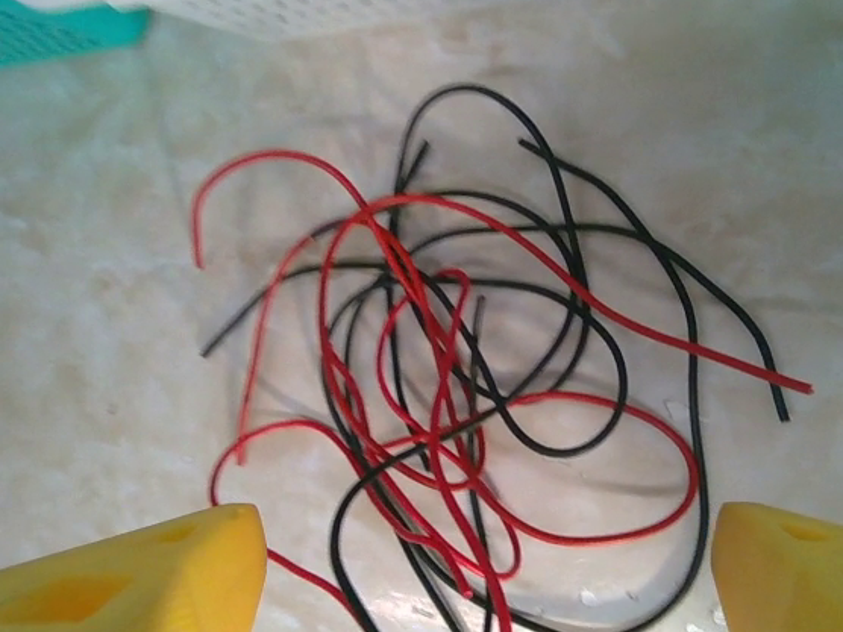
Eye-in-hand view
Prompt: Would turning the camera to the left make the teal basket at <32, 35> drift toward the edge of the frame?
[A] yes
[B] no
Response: [B]

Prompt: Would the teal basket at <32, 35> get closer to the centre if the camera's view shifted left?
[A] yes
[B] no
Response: [A]

